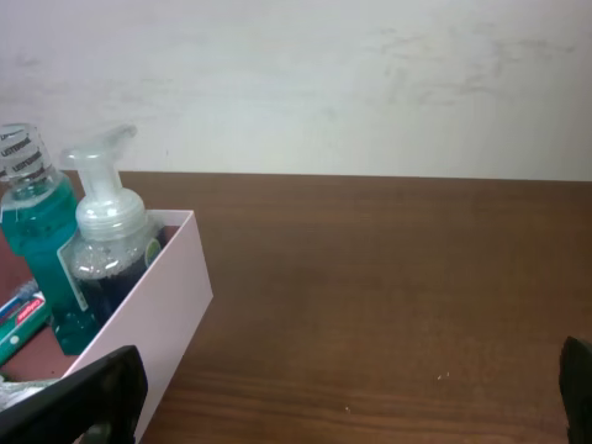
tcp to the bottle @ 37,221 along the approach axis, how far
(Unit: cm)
17
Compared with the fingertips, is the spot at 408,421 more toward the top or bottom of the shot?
bottom
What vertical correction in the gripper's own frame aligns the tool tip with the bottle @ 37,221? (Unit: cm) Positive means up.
-4
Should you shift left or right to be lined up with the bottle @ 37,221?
left
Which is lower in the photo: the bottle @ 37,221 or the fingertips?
the fingertips
